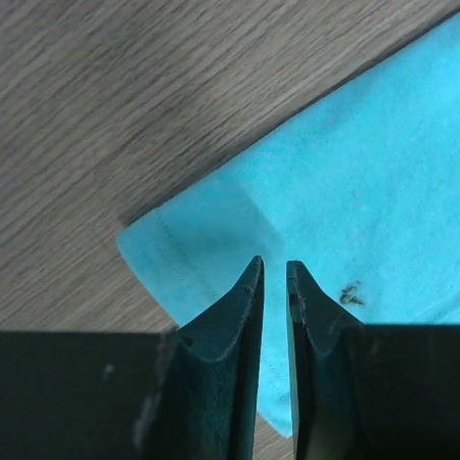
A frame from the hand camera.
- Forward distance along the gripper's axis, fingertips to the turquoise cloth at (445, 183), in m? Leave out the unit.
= 0.038
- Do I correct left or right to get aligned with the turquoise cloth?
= right
